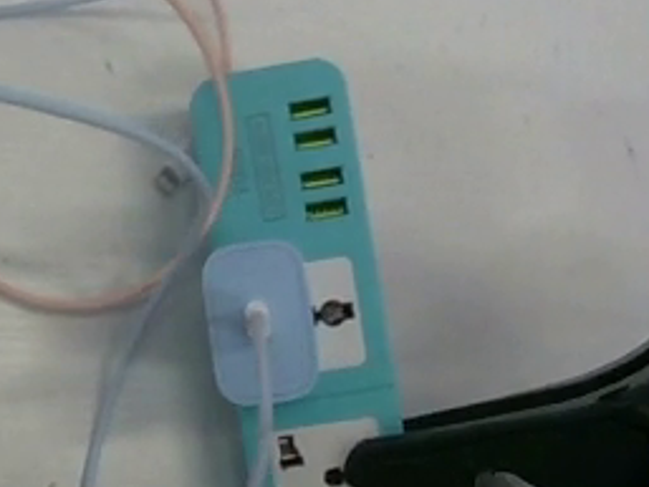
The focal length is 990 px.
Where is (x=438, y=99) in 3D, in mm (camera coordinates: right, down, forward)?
(45, -57, 406)

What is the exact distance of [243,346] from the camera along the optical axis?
27.6 cm

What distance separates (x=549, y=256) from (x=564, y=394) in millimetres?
126

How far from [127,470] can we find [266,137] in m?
0.111

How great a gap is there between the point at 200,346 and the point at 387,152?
113 millimetres

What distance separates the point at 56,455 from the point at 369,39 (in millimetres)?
201

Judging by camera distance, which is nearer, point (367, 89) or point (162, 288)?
point (162, 288)

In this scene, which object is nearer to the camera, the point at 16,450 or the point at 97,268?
the point at 16,450

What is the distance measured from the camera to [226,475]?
1.040 ft

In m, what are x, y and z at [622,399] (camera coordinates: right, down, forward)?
(0.078, 0.041, 0.263)

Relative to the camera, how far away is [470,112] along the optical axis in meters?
0.415

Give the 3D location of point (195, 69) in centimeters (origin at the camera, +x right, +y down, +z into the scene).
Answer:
(-4.5, -5.9, 34.2)

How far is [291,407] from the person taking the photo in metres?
0.293

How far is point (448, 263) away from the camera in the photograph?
0.392m

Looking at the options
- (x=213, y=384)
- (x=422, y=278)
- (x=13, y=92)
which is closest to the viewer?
(x=13, y=92)

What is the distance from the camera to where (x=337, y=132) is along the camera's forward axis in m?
0.299

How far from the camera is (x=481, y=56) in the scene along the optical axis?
1.393 feet

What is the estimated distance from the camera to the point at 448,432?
0.281m

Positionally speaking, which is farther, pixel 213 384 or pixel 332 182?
pixel 213 384

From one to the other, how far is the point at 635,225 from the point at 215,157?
24.0cm

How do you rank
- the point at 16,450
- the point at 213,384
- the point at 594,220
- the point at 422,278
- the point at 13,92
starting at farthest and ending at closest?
the point at 594,220, the point at 422,278, the point at 213,384, the point at 13,92, the point at 16,450

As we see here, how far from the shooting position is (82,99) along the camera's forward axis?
0.315 meters
